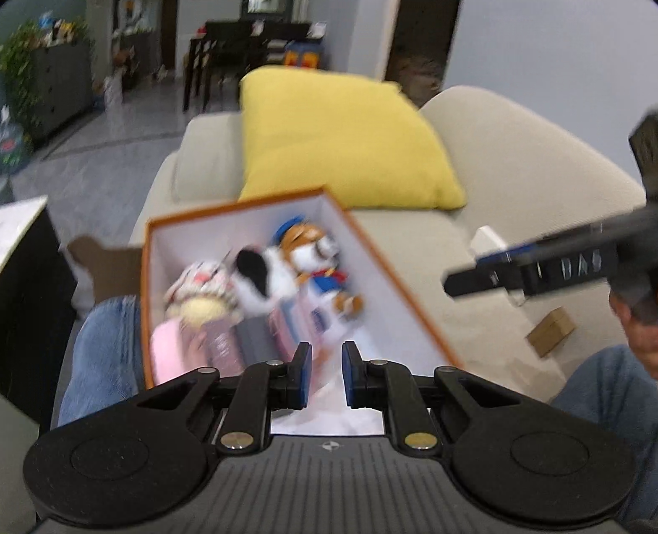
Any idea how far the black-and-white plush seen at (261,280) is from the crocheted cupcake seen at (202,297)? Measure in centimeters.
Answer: Close to 5.8cm.
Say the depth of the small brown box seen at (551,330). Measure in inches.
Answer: It's 13.9in away.
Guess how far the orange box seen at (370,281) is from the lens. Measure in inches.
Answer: Close to 12.2in.
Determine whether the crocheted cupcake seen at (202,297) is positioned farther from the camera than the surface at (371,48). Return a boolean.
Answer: false
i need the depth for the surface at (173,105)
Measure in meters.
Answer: I'd estimate 2.354m.
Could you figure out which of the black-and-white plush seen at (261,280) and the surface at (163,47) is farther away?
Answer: I'd go with the surface at (163,47).
